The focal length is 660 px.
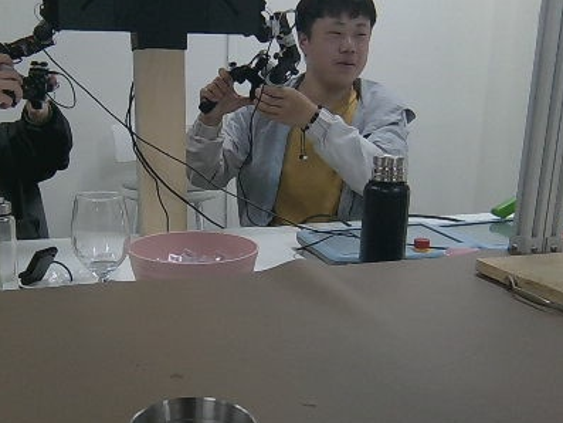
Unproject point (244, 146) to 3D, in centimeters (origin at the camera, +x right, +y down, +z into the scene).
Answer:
(-10.4, -17.9, 185.4)

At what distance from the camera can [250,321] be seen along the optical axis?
2.168 ft

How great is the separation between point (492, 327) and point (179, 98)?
87.3 cm

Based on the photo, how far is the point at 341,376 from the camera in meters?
0.545

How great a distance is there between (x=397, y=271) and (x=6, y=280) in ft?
1.820

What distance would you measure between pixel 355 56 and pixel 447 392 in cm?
128.1

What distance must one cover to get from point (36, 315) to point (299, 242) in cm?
76.5

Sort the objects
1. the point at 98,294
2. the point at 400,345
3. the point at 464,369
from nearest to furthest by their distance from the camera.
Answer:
1. the point at 464,369
2. the point at 400,345
3. the point at 98,294

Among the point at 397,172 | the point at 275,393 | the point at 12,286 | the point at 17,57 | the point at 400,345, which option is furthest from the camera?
the point at 17,57

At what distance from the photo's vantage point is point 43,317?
2.134 ft

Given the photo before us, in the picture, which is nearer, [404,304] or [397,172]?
[404,304]

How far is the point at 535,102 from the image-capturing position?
2.963 ft

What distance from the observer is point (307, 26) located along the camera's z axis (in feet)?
5.635

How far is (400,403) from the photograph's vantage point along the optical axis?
50.2 cm

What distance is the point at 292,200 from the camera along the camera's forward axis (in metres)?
1.825

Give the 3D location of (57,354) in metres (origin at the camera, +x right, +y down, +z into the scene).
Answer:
(-0.198, 0.126, 0.563)

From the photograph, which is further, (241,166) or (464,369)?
(241,166)

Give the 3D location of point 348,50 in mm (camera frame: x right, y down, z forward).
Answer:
(161, -394, 1685)

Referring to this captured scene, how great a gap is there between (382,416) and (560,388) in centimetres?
16.1

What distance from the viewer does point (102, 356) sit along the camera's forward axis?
56.0 cm

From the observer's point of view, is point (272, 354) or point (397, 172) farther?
point (397, 172)

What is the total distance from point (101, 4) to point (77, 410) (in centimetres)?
99.0

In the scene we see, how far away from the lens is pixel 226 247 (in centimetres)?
104.9
